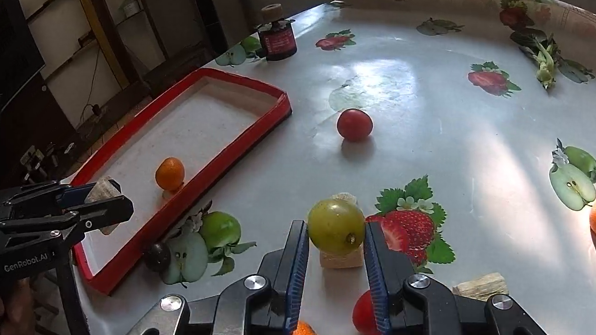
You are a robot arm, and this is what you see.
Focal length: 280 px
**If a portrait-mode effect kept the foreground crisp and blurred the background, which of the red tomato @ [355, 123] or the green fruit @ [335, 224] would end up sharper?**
The green fruit

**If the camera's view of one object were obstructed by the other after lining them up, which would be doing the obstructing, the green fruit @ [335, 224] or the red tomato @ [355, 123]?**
The green fruit

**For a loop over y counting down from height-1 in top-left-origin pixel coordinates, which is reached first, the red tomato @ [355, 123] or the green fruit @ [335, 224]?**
The green fruit

